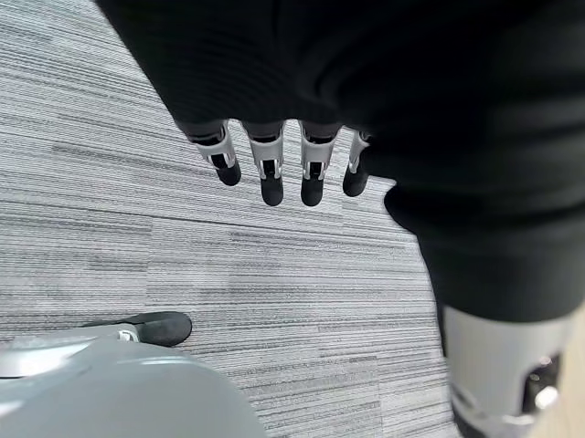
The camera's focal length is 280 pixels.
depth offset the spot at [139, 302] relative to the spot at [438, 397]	-26.7 centimetres
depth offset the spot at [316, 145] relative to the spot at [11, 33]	-34.7 centimetres
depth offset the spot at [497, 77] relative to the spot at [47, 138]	-44.3 centimetres
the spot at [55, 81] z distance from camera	50.1 centimetres
